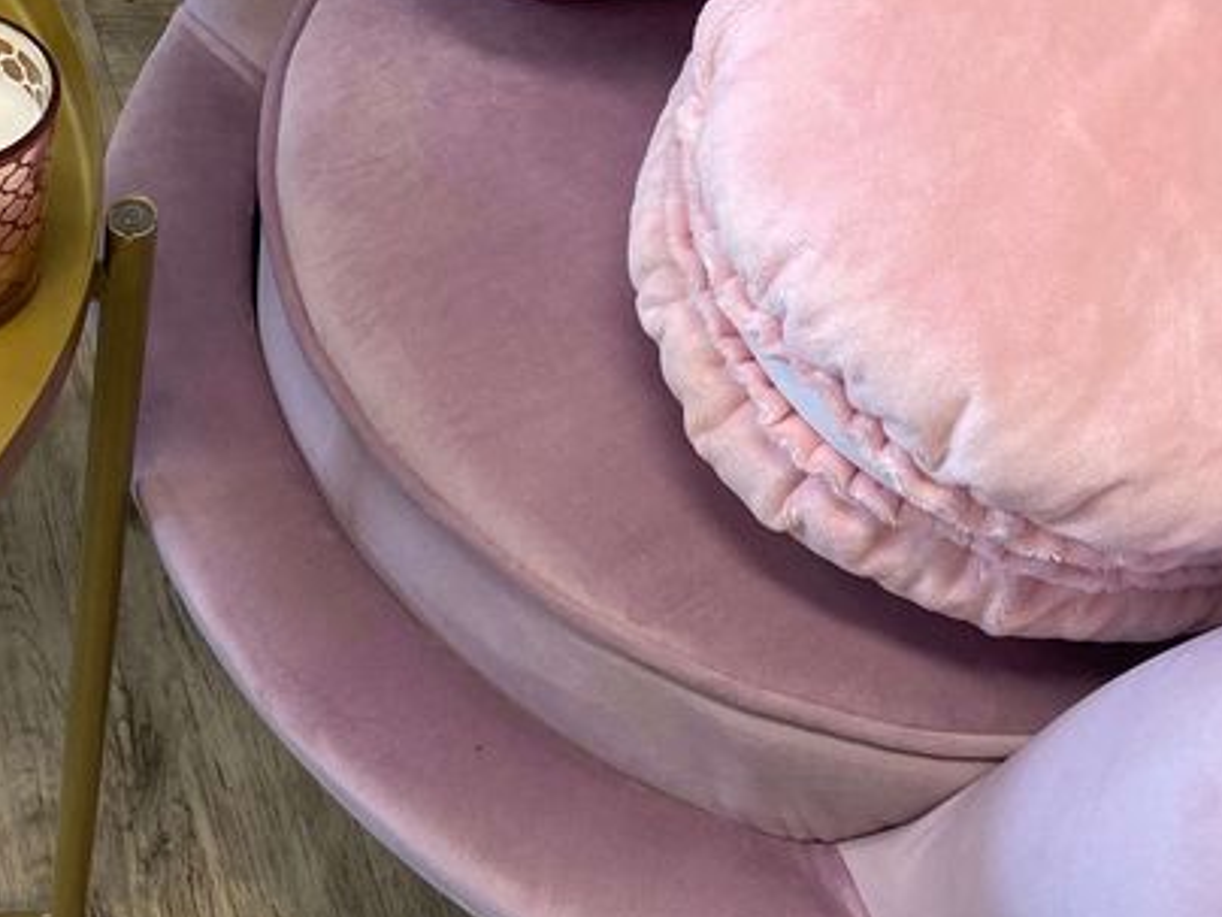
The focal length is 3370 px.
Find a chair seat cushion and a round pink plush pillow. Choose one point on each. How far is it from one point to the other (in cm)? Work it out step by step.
Chair seat cushion: pixel (570, 413), depth ≈ 121.2 cm
Round pink plush pillow: pixel (1072, 228), depth ≈ 110.3 cm
Gap across the image ≈ 18.3 cm
Depth gap = 121.2 − 110.3 = 10.9 cm
Total distance = √(gap across the image² + depth gap²) = √(18.3² + 10.9²) = 21.3 cm
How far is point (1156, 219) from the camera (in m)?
1.113
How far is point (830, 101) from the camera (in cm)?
112.4
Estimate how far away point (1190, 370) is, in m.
1.086
